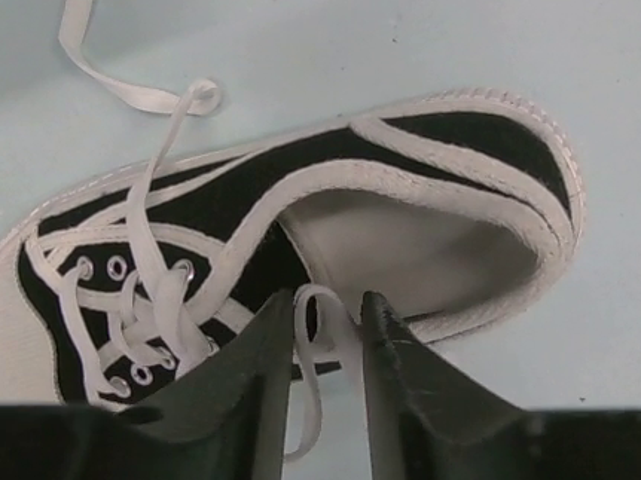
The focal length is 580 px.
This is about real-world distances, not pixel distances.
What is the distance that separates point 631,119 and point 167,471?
0.204 m

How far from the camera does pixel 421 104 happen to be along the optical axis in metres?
0.174

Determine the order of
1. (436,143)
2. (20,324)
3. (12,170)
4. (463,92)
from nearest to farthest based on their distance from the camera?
(436,143) < (463,92) < (20,324) < (12,170)

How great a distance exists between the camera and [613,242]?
0.690 feet

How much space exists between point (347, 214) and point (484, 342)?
83 millimetres

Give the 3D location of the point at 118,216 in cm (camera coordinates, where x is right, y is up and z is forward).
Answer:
(-6.8, 0.8, 19.7)

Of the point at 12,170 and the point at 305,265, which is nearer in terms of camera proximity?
the point at 305,265

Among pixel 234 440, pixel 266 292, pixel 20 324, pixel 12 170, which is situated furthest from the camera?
pixel 12 170

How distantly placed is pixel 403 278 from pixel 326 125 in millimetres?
56

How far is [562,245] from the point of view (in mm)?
133

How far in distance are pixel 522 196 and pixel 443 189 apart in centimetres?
1.8

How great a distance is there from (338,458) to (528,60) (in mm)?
180

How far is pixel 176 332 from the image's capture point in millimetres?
159

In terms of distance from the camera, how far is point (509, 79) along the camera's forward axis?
0.204 m

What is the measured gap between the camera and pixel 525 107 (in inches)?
8.03

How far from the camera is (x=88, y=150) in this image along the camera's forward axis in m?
0.244

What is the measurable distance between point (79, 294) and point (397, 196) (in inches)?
4.87

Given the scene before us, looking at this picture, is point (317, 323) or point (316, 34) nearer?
point (317, 323)

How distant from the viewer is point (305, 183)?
15.3cm

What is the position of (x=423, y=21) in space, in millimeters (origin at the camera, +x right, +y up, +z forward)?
(37, 78, 206)

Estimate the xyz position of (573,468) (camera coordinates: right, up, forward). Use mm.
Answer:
(14, -13, 33)

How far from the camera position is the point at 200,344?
0.162 metres

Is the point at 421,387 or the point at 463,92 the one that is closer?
the point at 421,387
